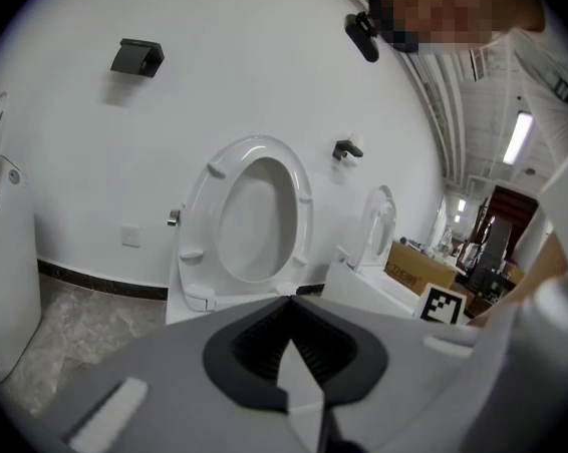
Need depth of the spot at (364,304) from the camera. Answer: 69.7 centimetres
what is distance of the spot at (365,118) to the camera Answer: 85.3 centimetres
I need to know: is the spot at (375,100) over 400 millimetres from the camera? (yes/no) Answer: yes
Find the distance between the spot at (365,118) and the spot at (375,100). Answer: 22.7 centimetres
